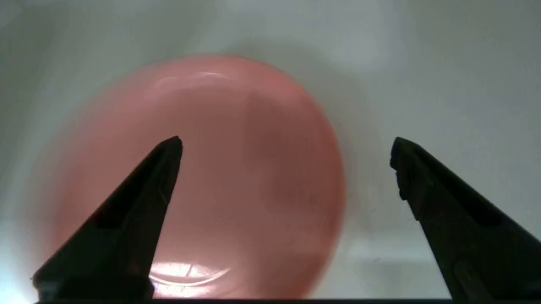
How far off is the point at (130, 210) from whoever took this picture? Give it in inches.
3.4 in.

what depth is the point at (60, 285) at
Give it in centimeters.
6.4 cm.

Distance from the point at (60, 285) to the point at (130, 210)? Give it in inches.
1.0 in.

